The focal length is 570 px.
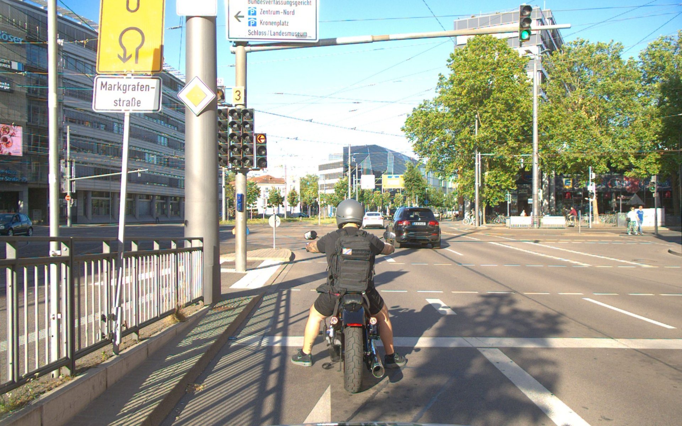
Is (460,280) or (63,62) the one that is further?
(460,280)

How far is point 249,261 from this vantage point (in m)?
16.5

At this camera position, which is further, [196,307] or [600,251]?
[600,251]

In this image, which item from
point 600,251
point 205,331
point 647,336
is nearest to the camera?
point 205,331

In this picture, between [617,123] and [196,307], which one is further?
[617,123]

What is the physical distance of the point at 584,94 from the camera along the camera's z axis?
61.5 m

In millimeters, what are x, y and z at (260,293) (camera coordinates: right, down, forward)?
(-1542, 1431, 10317)

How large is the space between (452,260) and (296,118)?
11184mm

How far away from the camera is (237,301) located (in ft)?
28.6

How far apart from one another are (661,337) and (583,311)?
178cm

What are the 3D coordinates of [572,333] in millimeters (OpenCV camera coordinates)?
(3418, 1789, 8674)

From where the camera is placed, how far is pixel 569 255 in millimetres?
20621

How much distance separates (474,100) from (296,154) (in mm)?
28525

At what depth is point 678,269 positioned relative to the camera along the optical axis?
1627 centimetres

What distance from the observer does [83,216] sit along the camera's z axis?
7649 cm

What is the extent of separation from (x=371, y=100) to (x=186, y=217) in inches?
1794

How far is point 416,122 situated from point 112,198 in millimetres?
43856

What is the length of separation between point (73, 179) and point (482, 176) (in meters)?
48.5

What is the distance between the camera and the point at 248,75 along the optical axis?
551 inches

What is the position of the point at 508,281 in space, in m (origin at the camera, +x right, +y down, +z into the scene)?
(3.63, 1.54, 12.87)

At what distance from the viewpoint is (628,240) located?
97.4 feet

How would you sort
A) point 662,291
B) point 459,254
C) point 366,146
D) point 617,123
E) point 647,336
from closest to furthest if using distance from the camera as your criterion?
point 647,336
point 662,291
point 459,254
point 366,146
point 617,123

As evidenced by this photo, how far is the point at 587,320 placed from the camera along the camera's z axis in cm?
842
